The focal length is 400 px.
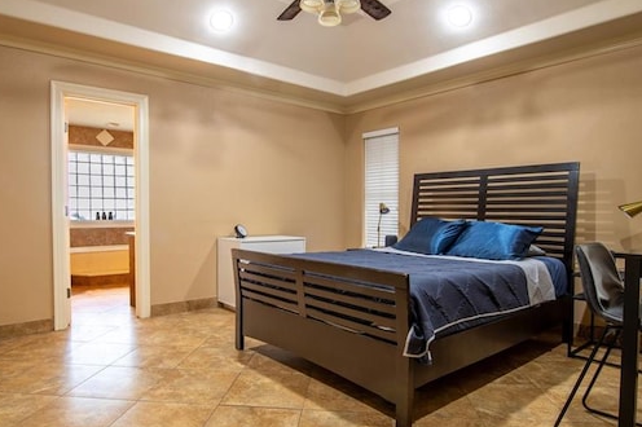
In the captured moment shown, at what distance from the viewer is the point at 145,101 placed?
411cm

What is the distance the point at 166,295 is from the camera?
423 centimetres

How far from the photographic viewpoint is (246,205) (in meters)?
4.88

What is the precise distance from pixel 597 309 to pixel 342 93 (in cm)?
403

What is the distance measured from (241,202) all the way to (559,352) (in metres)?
3.52

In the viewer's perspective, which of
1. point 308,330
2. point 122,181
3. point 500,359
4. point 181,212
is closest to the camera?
point 308,330

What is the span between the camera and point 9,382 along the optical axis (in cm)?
253

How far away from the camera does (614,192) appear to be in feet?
11.4

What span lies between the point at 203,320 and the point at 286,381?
1730 mm

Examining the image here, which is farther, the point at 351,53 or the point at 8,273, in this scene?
the point at 351,53

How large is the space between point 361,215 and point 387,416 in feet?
12.1

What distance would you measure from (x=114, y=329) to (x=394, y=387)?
284cm

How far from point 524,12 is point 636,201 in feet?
6.01

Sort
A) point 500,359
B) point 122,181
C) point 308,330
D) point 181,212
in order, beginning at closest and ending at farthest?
point 308,330
point 500,359
point 181,212
point 122,181

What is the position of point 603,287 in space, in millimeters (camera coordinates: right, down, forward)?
(1425, 376, 2046)

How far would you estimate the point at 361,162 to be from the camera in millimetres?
5683

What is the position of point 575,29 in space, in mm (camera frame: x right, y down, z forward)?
(2067, -1499, 3324)

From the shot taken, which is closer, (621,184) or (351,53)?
(621,184)

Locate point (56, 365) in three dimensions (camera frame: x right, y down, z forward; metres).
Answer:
(-1.89, 1.09, 2.82)

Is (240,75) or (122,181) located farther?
(122,181)

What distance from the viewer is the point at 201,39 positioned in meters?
3.93

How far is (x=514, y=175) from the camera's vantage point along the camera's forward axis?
13.3ft

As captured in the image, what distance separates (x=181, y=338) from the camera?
11.3ft
